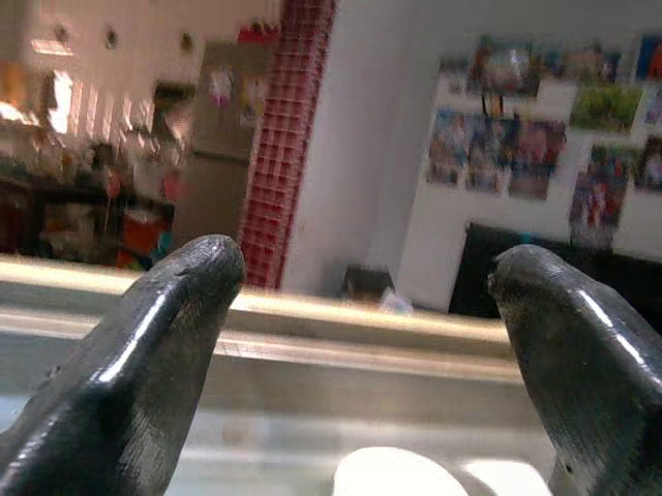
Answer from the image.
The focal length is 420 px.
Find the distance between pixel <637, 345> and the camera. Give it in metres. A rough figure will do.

0.06 m

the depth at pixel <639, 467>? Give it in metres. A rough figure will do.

0.06 m

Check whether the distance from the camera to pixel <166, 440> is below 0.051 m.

No

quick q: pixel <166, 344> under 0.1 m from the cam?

Yes

